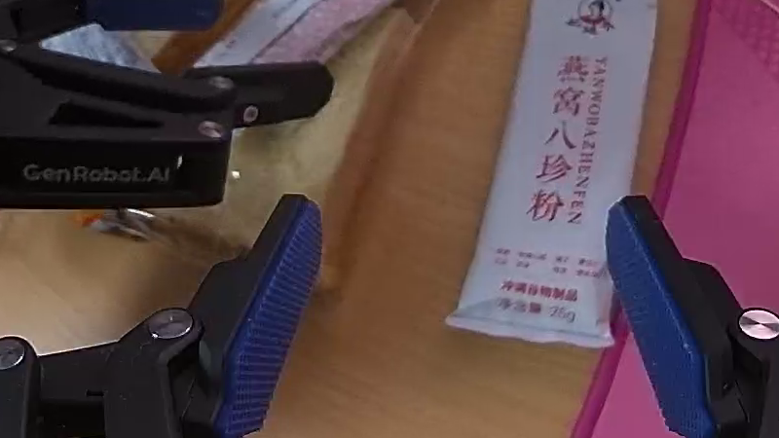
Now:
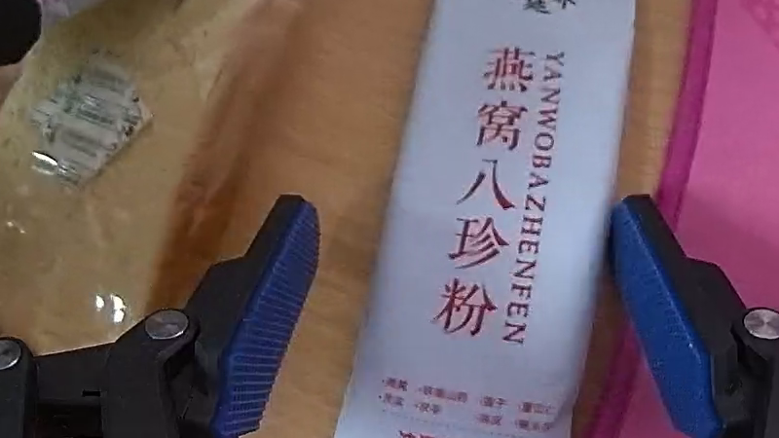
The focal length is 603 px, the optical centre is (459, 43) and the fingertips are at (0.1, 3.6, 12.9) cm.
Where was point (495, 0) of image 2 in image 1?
[564, 28]
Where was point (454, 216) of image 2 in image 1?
[539, 153]
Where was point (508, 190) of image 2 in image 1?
[572, 138]
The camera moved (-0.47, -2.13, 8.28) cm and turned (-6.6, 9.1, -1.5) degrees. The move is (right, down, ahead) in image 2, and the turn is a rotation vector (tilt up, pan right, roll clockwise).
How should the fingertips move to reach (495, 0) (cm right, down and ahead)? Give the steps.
Match in image 1: (564, 28)
Lens distortion: small
Without the rotation = (564, 28) rotated by (6.6, -9.1, 1.5) degrees = (469, -40)
Disparity in y = -40 - 0 = -40 px
Pixels from centre = -40 - 43 = -83 px
Depth = (focal length * move down - pixels from centre * move ahead) / disparity = (603 * (-2.13) - (-83) * 8.28) / (-40) = (-1284.39 - (-687.24)) / (-40) = -597.15 / (-40) = 14.9 cm
Right of the camera = (x - centre x) * depth / focal length = (495 - 459) * 14.9 / 603 = 0.9 cm
Down from the camera = (y - centre y) * depth / focal length = (0 - 43) * 14.9 / 603 = -1.1 cm
From the fingertips = (right, down, depth) - fingertips = (0.9, -1.1, 14.9) - (0.1, 3.6, 12.9) = (0.8, -4.7, 2.0) cm
Would closing now pinch that exact spot? no
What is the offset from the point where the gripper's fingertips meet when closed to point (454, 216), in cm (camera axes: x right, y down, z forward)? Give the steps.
Match in image 1: (539, 153)
Lens distortion: small
Without the rotation = (539, 153) rotated by (6.6, -9.1, 1.5) degrees = (440, 82)
Disparity in y = 82 - 216 = -134 px
Pixels from centre = 82 - 43 = 39 px
Depth = (focal length * move down - pixels from centre * move ahead) / disparity = (603 * (-2.13) - 39 * 8.28) / (-134) = (-1284.39 - 322.92) / (-134) = -1607.31 / (-134) = 12.0 cm
Right of the camera = (x - centre x) * depth / focal length = (454 - 459) * 12.0 / 603 = -0.1 cm
Down from the camera = (y - centre y) * depth / focal length = (216 - 43) * 12.0 / 603 = 3.4 cm
From the fingertips = (right, down, depth) - fingertips = (-0.1, 3.4, 12.0) - (0.1, 3.6, 12.9) = (-0.2, -0.2, -0.9) cm
Would closing now pinch that exact spot? yes
